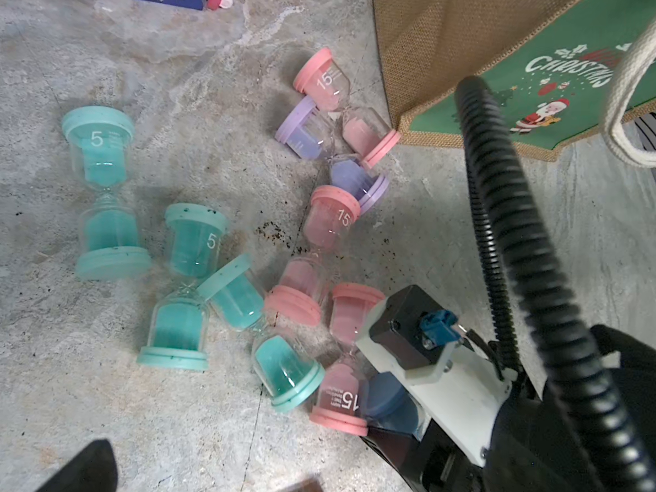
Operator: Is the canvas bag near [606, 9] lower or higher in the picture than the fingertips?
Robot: higher
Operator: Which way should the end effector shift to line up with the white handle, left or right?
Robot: right
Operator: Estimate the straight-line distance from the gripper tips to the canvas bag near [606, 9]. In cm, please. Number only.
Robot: 31.6
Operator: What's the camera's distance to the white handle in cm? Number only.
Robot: 27.6
